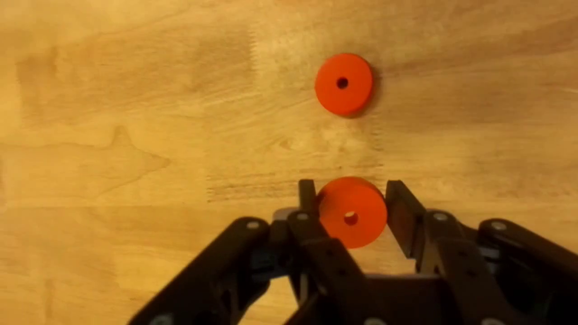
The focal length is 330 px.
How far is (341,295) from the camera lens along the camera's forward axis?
0.255 ft

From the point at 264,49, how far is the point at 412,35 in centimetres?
9.8

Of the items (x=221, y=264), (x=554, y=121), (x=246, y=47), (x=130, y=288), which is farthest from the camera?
(x=130, y=288)

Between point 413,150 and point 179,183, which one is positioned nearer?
point 413,150

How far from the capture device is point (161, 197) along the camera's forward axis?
0.918ft

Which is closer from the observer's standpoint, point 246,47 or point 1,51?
point 246,47

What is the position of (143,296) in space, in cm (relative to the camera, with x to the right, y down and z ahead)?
(-13.2, 11.9, 29.8)

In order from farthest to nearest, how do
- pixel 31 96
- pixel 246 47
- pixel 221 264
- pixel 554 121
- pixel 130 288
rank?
1. pixel 31 96
2. pixel 130 288
3. pixel 246 47
4. pixel 554 121
5. pixel 221 264

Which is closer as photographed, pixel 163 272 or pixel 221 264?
pixel 221 264

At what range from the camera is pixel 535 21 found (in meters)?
0.173

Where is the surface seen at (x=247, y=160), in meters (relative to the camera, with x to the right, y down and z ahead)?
(-0.032, -0.003, 0.245)

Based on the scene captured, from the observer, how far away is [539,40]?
0.568 feet

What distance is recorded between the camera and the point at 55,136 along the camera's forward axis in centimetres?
32.4

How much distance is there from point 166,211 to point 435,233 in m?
0.227

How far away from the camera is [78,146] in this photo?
1.026 feet

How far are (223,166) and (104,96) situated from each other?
0.136 meters

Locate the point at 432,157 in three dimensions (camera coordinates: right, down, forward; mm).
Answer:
(85, -4, 198)

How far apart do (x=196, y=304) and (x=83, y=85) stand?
29.5 cm

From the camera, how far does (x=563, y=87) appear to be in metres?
0.171

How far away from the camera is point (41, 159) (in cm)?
33.6

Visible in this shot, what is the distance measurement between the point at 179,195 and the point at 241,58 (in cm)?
12.2

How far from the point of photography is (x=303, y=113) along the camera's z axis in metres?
0.225

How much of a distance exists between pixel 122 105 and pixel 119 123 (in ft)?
0.053
